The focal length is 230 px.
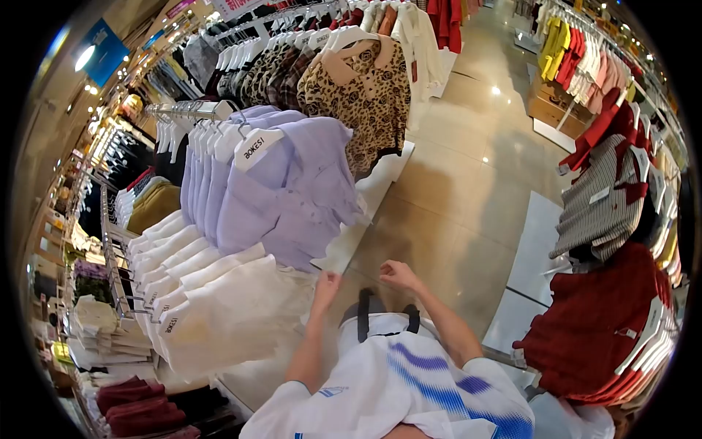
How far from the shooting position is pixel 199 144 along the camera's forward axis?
427 millimetres

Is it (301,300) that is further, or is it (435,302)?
(301,300)

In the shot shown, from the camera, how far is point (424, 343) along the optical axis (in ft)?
1.291

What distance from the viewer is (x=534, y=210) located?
137.7cm

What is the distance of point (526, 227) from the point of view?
1.398m

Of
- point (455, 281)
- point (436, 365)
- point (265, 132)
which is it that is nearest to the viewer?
point (436, 365)

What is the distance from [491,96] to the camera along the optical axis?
82.69 inches

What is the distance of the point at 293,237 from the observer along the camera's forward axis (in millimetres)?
652

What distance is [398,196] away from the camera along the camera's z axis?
1706 mm

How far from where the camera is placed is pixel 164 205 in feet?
1.796

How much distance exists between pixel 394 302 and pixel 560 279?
42.06 inches

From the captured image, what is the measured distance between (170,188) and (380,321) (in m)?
0.792

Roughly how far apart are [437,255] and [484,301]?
48.3 cm

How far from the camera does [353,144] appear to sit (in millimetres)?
827

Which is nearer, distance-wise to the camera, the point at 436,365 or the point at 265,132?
the point at 436,365

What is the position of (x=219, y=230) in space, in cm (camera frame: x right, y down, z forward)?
(-28.7, 1.5, 41.4)

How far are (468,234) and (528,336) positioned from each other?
3.098 feet

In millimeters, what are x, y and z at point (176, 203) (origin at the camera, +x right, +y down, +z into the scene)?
(-580, -64, 557)

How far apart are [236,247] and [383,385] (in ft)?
1.391

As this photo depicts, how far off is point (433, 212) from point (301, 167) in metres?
1.336

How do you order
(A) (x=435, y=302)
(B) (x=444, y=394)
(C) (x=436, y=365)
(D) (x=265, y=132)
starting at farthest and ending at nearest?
(A) (x=435, y=302)
(D) (x=265, y=132)
(C) (x=436, y=365)
(B) (x=444, y=394)

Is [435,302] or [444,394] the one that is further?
[435,302]

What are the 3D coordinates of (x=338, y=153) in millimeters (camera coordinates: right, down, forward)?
(-49, -194, 605)
